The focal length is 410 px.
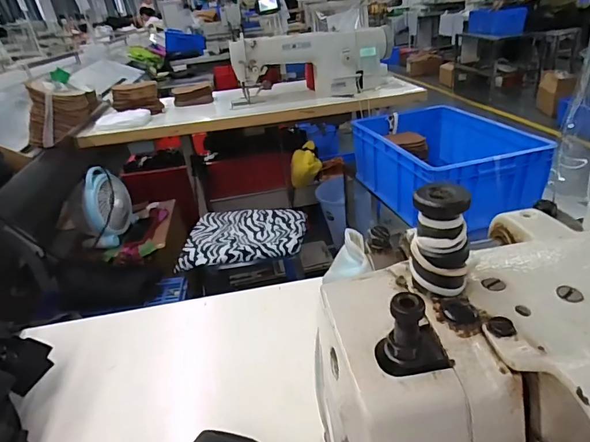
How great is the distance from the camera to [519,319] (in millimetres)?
128

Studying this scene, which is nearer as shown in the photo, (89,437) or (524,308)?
(524,308)

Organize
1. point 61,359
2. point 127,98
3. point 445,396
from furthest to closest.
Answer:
point 127,98 > point 61,359 > point 445,396

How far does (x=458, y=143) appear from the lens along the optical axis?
155.8 cm

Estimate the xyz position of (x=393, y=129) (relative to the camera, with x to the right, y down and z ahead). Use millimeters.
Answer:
(363, -337, 1516)

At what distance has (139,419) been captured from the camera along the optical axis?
1.326 feet

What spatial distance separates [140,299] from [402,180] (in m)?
0.789

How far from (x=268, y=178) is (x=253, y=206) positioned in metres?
0.162

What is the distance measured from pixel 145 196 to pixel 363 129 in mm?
1193

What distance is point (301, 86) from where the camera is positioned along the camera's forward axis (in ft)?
5.913

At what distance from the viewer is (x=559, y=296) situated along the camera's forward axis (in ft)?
0.439

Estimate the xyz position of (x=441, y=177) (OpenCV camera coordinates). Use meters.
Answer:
(0.358, -0.107, 1.003)

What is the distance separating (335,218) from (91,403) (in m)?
1.614

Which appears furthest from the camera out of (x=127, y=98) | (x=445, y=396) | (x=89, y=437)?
(x=127, y=98)

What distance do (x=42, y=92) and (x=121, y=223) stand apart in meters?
0.493

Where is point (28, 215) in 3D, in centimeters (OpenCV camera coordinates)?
(-110.7, -2.4, 176.8)

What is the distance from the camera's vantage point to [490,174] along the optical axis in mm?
1025

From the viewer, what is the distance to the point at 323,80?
65.97 inches

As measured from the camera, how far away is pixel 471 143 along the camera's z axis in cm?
151.2

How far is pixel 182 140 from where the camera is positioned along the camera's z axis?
1.749 meters

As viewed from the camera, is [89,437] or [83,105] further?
[83,105]

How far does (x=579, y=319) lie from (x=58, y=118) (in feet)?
5.391
